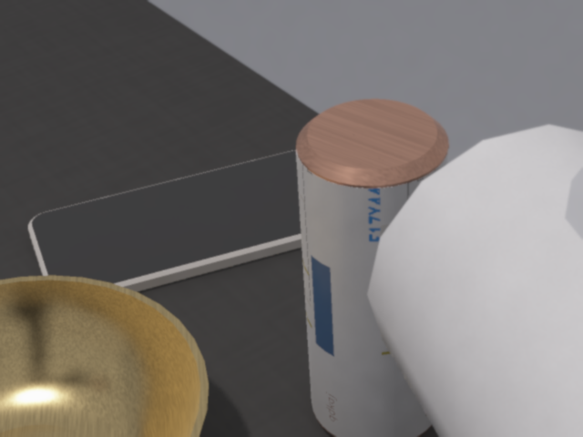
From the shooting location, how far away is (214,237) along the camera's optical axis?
1.890 ft

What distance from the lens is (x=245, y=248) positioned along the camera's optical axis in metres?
0.568

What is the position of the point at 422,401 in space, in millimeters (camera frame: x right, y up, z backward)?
(33, -47, -305)

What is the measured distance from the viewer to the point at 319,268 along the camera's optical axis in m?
0.425

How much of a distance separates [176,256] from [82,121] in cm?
15.5

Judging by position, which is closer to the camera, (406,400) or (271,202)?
(406,400)

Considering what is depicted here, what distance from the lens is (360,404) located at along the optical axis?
0.454 meters

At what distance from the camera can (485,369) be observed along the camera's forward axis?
265 mm

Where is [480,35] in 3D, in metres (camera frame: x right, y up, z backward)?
(0.407, 0.393, -2.562)

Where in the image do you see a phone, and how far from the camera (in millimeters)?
(175, 227), 584 millimeters

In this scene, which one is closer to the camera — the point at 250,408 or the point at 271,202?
the point at 250,408

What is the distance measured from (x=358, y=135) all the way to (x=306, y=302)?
7.5 cm

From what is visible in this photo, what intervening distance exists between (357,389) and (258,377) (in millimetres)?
71

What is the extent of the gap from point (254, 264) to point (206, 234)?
2.9 cm

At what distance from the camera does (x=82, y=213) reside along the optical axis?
1.962 ft

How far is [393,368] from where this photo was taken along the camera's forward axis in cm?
44.2

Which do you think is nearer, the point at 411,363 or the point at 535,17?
the point at 411,363

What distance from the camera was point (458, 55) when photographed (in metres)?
2.497
